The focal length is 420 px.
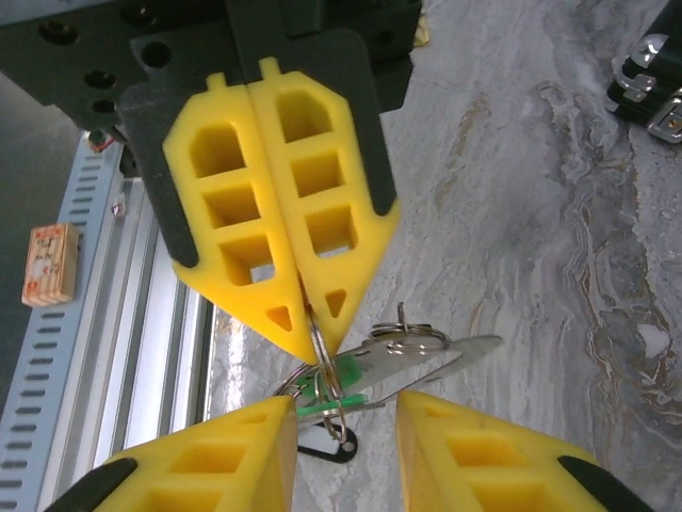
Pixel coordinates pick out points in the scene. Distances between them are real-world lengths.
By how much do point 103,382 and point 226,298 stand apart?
247 millimetres

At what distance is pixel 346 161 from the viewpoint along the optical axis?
8.9 centimetres

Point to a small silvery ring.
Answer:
(410, 337)

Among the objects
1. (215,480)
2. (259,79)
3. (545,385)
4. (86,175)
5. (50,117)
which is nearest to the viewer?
(215,480)

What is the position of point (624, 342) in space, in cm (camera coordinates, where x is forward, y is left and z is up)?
(26.6, -18.2, -5.6)

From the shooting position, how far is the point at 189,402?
272 millimetres

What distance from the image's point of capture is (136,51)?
9.0 cm

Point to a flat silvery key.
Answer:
(438, 358)

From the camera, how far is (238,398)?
0.884 ft

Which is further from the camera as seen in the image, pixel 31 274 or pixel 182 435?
pixel 31 274

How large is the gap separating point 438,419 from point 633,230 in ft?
0.969

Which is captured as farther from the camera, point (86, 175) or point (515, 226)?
point (86, 175)

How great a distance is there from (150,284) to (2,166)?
0.194 m

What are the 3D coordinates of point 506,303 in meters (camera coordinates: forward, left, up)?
(0.282, -0.112, -0.032)

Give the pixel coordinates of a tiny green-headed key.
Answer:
(318, 400)

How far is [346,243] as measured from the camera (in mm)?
107

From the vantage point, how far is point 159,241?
1.059ft

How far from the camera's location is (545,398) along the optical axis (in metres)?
0.256

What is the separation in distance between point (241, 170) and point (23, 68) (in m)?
0.054

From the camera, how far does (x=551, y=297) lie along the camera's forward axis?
281 millimetres
